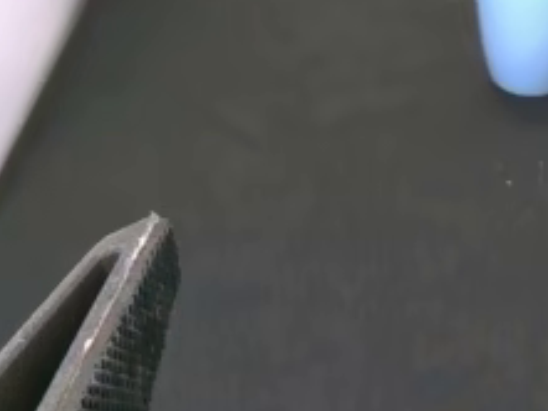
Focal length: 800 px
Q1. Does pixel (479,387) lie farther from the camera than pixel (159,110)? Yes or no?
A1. no

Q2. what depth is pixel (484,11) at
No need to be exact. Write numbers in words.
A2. forty-eight centimetres

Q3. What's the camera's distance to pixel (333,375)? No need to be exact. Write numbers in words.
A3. thirty-seven centimetres

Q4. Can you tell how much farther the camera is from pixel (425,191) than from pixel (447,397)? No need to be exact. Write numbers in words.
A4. ten centimetres

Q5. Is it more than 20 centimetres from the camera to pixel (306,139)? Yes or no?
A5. yes

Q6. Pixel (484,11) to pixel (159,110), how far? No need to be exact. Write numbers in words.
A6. twenty-two centimetres

